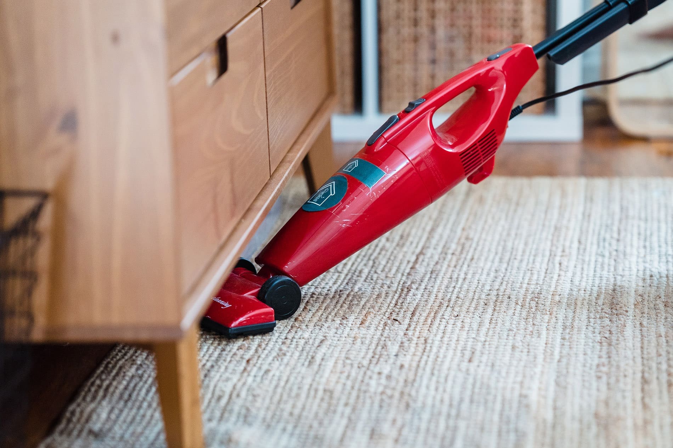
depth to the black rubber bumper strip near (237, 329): 1.18 m
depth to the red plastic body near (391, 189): 1.23 m
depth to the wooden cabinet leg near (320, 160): 1.55 m
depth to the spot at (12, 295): 0.94 m
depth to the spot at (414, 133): 1.24 m
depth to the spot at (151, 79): 0.91 m
